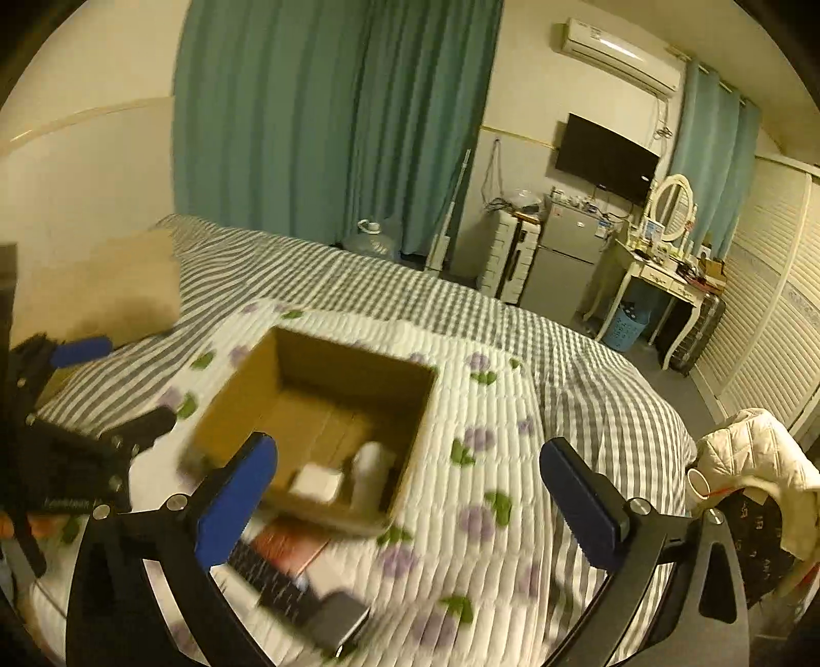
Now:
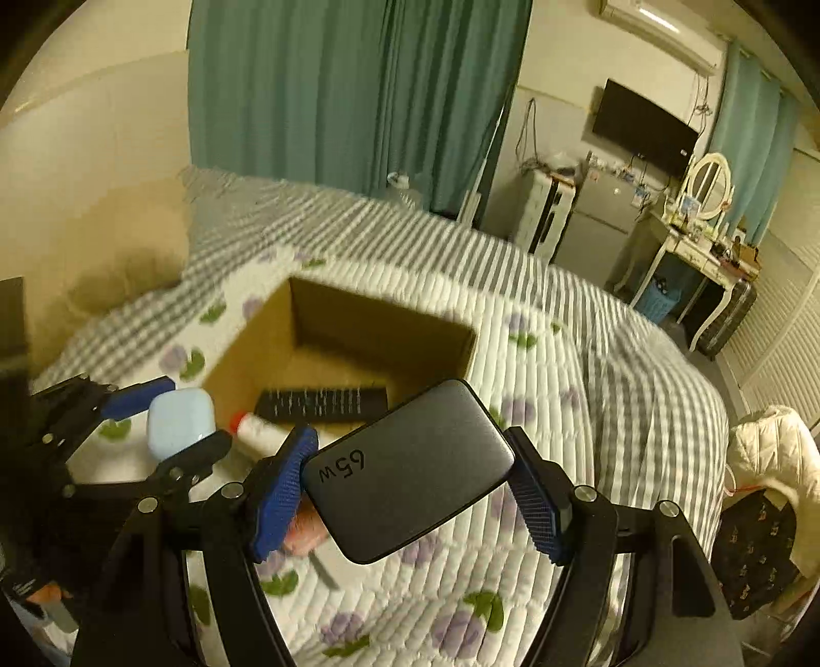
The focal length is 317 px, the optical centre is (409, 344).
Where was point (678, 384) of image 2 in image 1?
[629, 405]
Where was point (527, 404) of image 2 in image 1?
[487, 433]
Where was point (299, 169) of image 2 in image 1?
[274, 217]
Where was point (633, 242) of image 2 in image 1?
[600, 272]
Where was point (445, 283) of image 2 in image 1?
[411, 329]
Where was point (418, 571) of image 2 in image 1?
[398, 582]
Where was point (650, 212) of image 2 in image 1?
[615, 240]
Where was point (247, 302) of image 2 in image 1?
[233, 350]
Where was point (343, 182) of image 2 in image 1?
[317, 229]
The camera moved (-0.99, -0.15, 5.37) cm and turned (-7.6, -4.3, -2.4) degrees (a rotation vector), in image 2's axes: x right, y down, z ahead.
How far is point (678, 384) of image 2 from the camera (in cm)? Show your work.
Match in image 1: (629, 405)
Lens distortion: too large to triangulate
Estimated depth ≈ 30.4 cm
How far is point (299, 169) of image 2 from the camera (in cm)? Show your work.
Match in image 1: (274, 217)
Lens distortion: too large to triangulate
Estimated depth ≈ 140.9 cm
